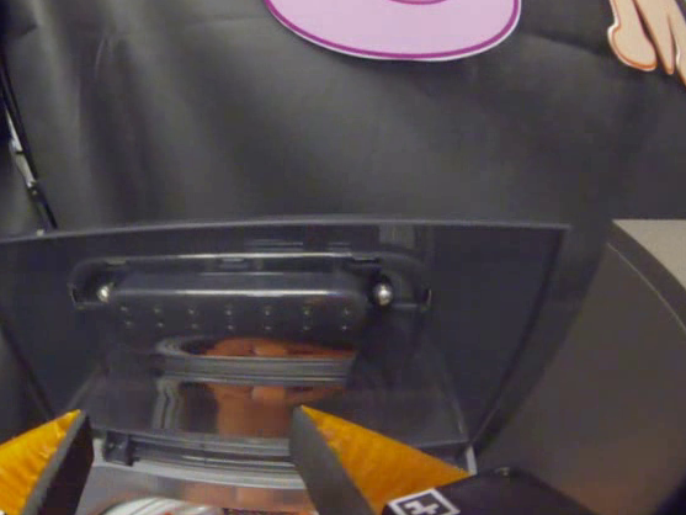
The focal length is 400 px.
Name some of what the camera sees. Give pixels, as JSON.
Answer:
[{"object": "pale grey curved panel", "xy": [665, 352]}]

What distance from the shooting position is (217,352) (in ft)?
0.668

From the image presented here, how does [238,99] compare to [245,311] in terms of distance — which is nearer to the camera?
[245,311]

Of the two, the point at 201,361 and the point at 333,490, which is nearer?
the point at 333,490

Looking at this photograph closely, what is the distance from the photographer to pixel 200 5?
29.7 cm

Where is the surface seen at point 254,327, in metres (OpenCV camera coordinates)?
(-0.042, 0.039, 0.189)

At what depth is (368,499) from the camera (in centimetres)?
8.8

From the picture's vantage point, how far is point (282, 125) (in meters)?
0.370

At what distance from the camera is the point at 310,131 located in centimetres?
37.6

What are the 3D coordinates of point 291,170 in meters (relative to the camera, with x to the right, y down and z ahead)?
(-0.048, -0.099, 0.394)

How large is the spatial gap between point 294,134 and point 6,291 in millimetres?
299

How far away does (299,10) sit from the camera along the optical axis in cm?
31.0

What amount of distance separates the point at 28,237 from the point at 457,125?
37.8 centimetres

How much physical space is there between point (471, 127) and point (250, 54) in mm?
227

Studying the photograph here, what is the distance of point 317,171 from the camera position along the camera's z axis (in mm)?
396

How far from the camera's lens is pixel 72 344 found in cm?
20.0

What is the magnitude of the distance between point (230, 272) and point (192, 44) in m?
0.290
